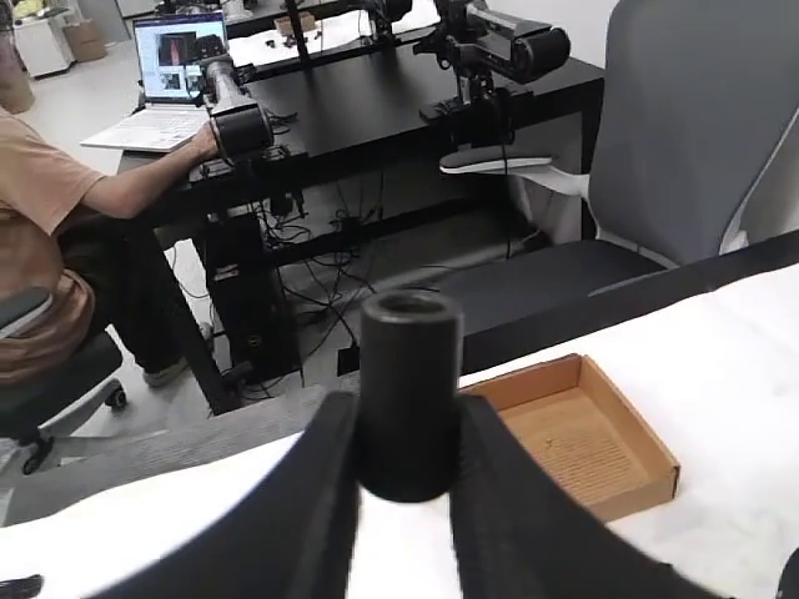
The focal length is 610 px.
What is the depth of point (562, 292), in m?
1.28
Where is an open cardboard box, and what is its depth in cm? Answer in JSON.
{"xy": [636, 437], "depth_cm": 54.4}
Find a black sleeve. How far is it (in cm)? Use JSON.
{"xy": [408, 376], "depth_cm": 10.2}
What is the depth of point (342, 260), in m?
2.35
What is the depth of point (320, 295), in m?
2.18
